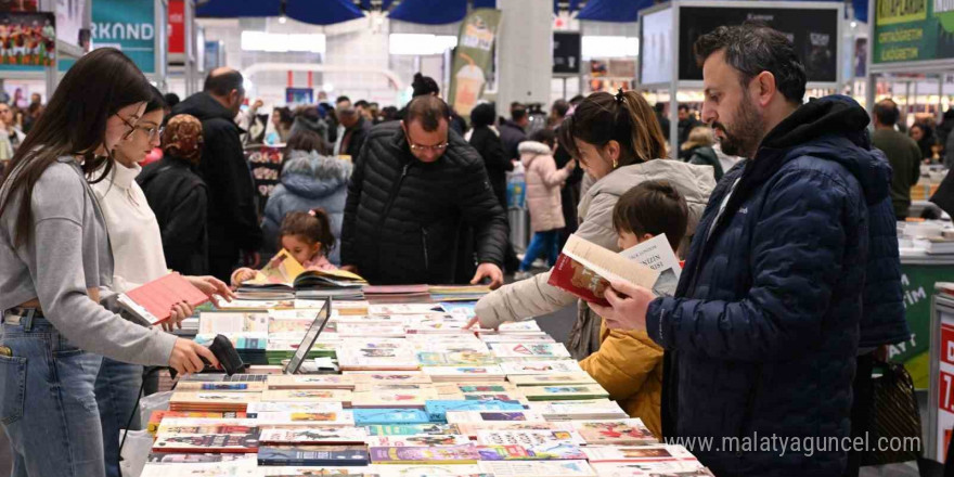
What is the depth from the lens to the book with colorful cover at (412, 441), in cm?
225.2
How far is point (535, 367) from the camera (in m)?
2.949
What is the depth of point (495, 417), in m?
2.439
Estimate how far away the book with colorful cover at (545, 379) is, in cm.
280.7
